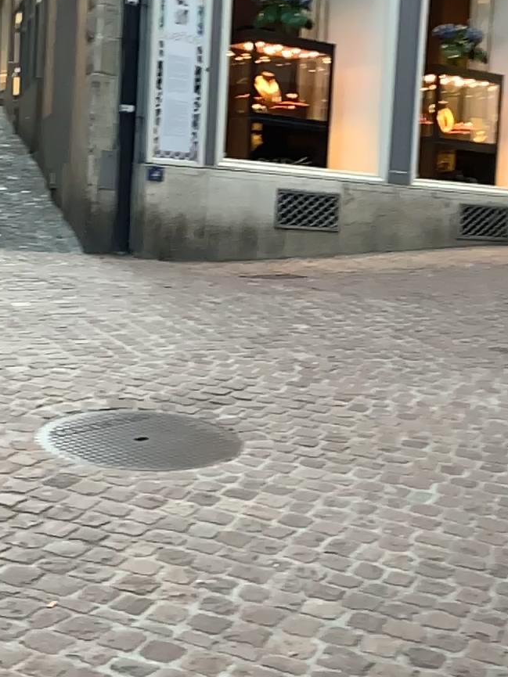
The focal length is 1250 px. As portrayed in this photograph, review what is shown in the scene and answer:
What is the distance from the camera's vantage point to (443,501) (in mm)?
4035

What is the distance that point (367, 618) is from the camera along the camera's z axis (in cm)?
313

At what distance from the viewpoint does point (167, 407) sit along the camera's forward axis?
15.8 ft

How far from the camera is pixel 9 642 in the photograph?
2850 mm

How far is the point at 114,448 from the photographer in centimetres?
427

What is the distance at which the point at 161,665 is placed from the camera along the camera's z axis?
280 cm
